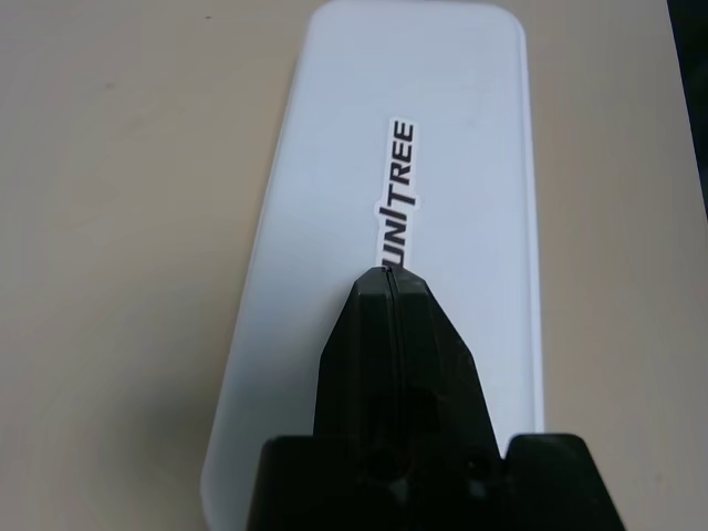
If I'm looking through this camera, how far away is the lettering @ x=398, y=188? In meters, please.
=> 0.140m
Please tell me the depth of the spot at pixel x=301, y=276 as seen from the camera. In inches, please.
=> 5.1in
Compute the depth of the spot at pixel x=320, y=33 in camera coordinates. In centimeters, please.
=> 16.6cm
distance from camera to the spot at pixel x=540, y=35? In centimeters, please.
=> 21.5cm
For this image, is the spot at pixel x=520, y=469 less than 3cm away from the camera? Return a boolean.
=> false
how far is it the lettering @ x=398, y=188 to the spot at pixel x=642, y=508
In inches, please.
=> 4.8in
